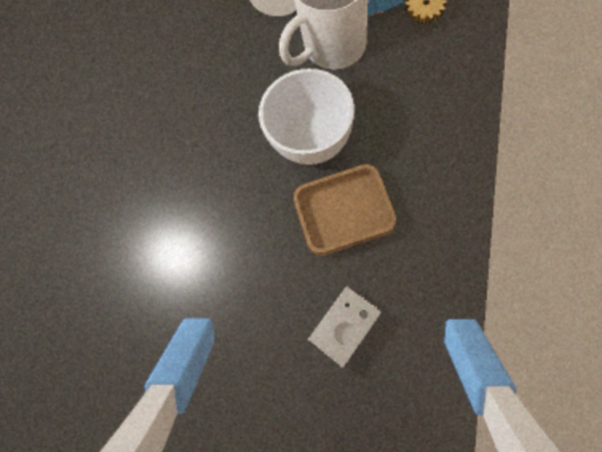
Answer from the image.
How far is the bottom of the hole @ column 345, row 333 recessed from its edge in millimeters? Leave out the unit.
8
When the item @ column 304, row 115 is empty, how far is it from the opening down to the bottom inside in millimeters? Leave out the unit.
58
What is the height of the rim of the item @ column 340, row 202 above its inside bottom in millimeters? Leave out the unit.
16
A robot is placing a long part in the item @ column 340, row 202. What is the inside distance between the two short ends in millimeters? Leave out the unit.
90
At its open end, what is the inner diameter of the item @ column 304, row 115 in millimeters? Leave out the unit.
94
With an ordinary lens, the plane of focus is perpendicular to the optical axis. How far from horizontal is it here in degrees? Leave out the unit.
16
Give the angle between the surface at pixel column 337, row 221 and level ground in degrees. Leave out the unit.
0
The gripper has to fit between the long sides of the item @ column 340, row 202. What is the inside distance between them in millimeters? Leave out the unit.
71
